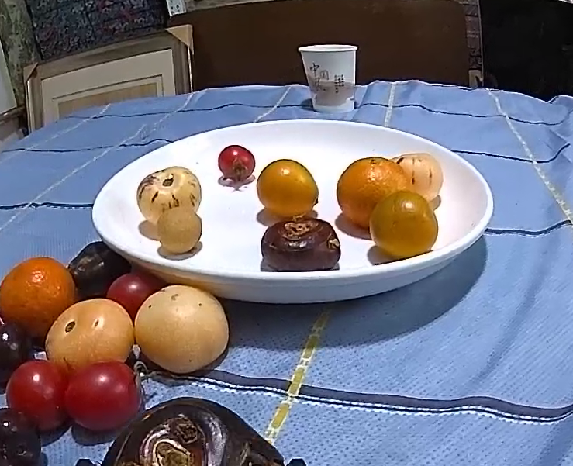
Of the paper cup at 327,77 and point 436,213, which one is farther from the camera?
paper cup at 327,77

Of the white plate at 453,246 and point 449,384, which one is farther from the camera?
white plate at 453,246

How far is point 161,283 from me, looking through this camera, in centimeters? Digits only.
23.1

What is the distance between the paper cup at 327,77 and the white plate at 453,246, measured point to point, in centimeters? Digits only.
40.4

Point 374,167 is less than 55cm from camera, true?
yep

